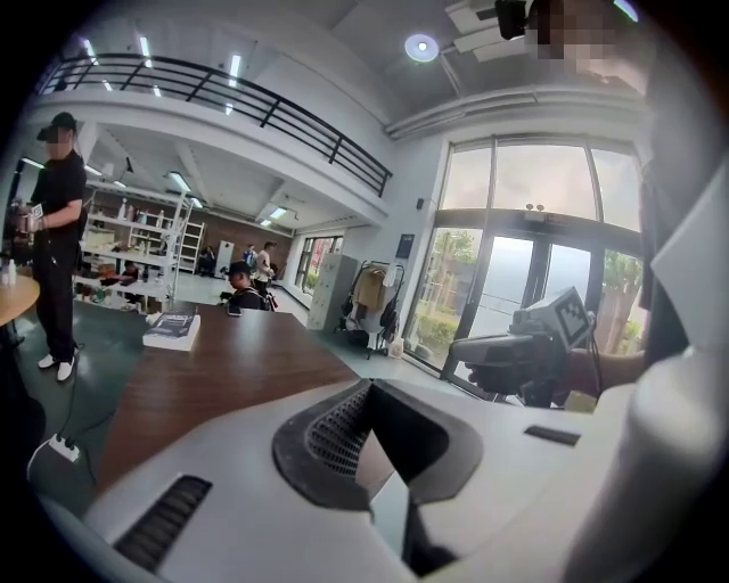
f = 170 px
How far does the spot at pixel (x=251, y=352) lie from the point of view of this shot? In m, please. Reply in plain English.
Looks like 0.60 metres.

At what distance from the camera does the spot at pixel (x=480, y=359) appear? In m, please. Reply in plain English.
Depth: 0.18 metres.

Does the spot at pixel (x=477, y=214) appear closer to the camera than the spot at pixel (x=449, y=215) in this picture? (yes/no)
yes

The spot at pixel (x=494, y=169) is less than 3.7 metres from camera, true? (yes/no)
yes

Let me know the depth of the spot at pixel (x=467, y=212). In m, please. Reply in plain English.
Its depth is about 2.41 metres.

